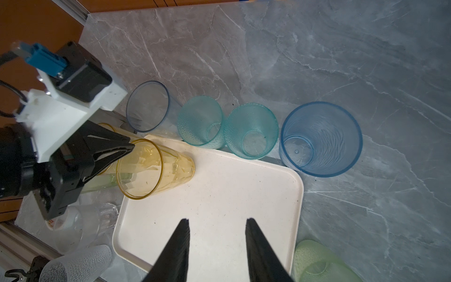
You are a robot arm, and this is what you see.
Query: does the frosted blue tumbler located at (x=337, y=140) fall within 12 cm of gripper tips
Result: No.
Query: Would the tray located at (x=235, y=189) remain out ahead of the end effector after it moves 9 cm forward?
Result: Yes.
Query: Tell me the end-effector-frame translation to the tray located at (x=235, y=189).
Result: 3.5 cm to the right / 15.3 cm down / 18.5 cm forward.
